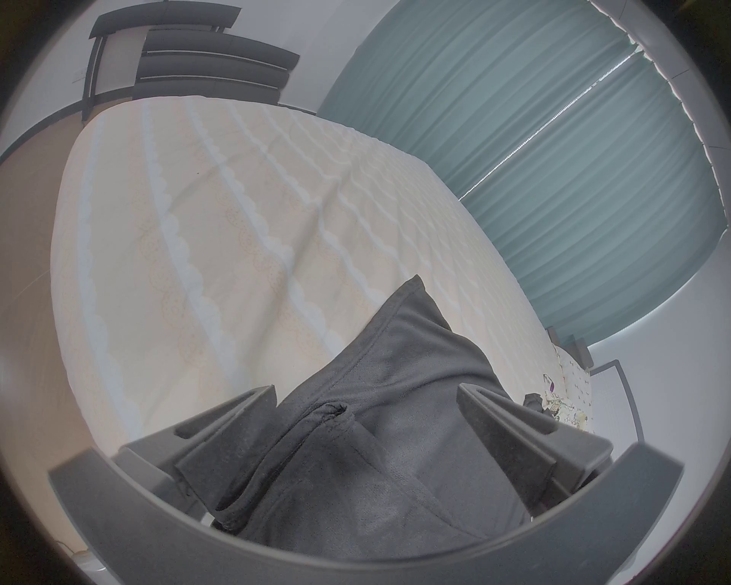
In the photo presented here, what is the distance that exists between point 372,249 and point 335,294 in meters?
0.099

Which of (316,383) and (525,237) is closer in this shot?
(316,383)

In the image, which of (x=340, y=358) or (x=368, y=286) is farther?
(x=368, y=286)

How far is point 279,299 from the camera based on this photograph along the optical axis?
14.9 centimetres

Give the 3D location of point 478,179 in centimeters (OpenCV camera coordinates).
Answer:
(82.3, -80.7, 118.0)

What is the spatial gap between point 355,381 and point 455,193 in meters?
1.576

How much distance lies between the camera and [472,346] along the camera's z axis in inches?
10.35

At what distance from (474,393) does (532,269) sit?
5.439 ft

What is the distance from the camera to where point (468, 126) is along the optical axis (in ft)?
3.417

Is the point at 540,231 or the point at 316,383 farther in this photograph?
the point at 540,231

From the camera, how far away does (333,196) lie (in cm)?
26.5

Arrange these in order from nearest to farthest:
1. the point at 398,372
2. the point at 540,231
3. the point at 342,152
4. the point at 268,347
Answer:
1. the point at 268,347
2. the point at 398,372
3. the point at 342,152
4. the point at 540,231

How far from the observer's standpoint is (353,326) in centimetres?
18.0

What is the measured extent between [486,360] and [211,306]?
1.156 feet

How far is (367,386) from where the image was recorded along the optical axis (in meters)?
0.150

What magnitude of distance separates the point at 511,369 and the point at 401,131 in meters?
1.733

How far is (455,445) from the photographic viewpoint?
17.0 cm

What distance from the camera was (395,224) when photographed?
334mm

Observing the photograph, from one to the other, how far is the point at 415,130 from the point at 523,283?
1447 mm

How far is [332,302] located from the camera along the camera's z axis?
18.0 centimetres

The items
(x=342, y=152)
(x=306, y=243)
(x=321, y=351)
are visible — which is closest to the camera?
(x=321, y=351)

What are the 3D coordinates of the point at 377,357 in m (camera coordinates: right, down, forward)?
(0.012, 0.057, 0.169)

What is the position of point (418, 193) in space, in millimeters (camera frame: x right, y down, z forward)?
(167, -298, 546)
